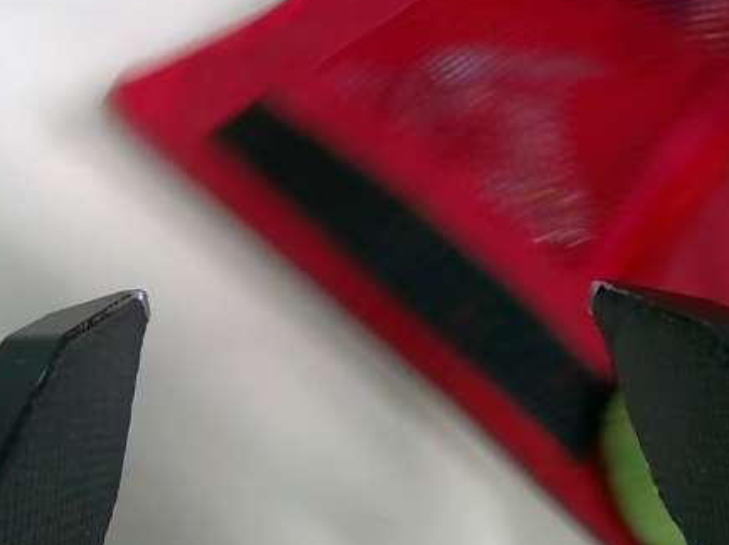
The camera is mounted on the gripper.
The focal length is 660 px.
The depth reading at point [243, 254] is 5.5 inches.
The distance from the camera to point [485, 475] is 5.3 inches.
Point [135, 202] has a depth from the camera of 5.4 inches.
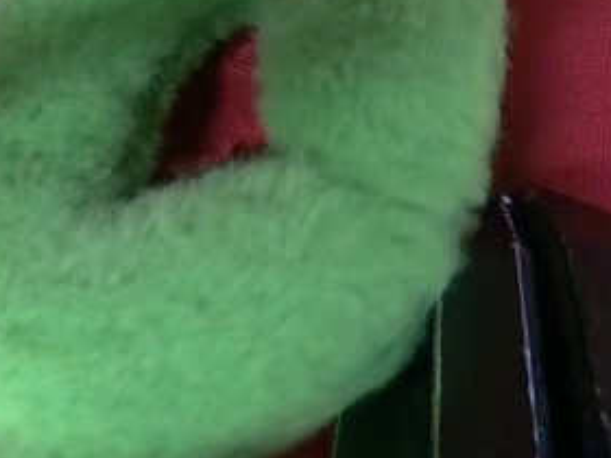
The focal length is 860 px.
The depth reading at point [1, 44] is 2.8 inches.
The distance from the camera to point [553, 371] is 2.5 inches.
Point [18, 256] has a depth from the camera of 2.6 inches.
